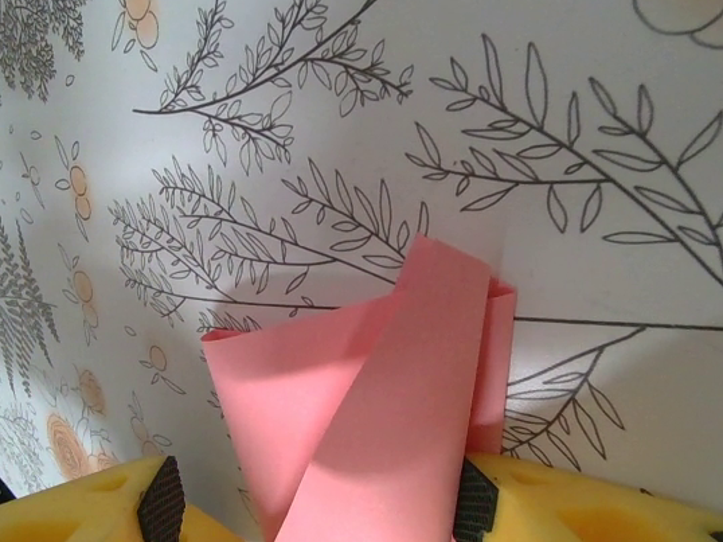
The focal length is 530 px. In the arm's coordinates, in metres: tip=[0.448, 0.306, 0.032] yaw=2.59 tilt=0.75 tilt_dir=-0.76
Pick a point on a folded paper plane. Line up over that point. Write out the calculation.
Folded paper plane: pixel (375, 400)
Where the gripper would land: (319, 478)
Gap right in the image ≈ 0.009 m
Gap up in the image ≈ 0.017 m
Image right, in the arm's axes = (cos(yaw), sin(yaw)) = (cos(2.59), sin(2.59)) = (-0.852, 0.524)
Image up, in the arm's axes = (-sin(yaw), cos(yaw)) = (-0.524, -0.852)
Move = gap right · image right + gap up · image up = 0.009 · (-0.852, 0.524) + 0.017 · (-0.524, -0.852) = (-0.017, -0.010) m
Goal = tip + move = (0.448, 0.306) + (-0.017, -0.010) = (0.431, 0.296) m
Length of the move = √((-0.017)² + (-0.010)²) = 0.01972 m
Lined up to begin with (within 0.02 m)? 0.01972 < 0.02, so yes
